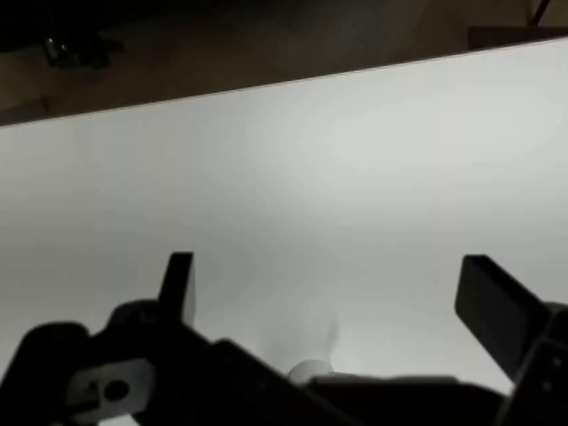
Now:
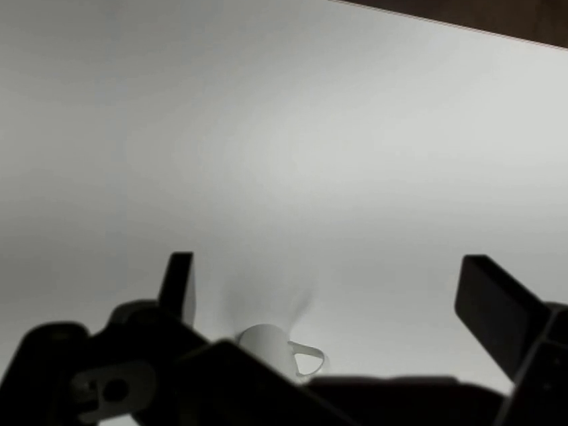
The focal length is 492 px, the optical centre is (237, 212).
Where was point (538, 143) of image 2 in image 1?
[486, 135]
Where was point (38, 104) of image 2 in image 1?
[58, 246]
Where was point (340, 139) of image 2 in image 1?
[310, 191]
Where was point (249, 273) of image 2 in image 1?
[275, 322]
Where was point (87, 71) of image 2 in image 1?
[86, 209]
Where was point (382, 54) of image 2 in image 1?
[317, 112]
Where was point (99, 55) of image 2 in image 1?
[90, 194]
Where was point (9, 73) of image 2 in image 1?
[27, 231]
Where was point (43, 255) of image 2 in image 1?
hidden
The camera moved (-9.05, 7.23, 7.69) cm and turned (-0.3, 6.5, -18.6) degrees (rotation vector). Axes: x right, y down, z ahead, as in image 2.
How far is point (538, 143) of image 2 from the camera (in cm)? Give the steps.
Match in image 1: (486, 135)
Lens distortion: small
Without the rotation = (486, 135) rotated by (0.3, -6.5, 18.6) degrees = (431, 207)
Shift in x = 431 - 538 = -107 px
Pixels from centre = 431 - 237 = 194 px
Depth = (focal length × move right - pixels from centre × move ahead) / shift = (492 × (-9.05) - 194 × 7.69) / (-107) = (-4452.6 - 1491.86) / (-107) = -5944.46 / (-107) = 55.6 cm
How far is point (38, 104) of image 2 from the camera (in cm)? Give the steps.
Match in image 1: (58, 246)
Lens distortion: small
Without the rotation = (58, 246) rotated by (0.3, -6.5, 18.6) degrees = (-8, 174)
Shift in y = 174 - 104 = 70 px
Pixels from centre = 174 - 212 = -38 px
Depth = (focal length × move down - pixels from centre × move ahead) / shift = (492 × 7.23 - (-38) × 7.69) / 70 = (3557.16 - (-292.22)) / 70 = 3849.38 / 70 = 55.0 cm
